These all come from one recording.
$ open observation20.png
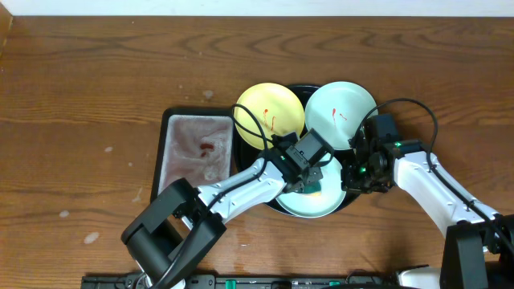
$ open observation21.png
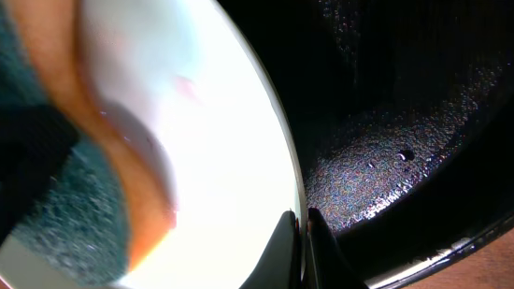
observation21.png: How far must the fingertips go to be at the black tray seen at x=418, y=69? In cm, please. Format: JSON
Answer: {"result_cm": 6.3}
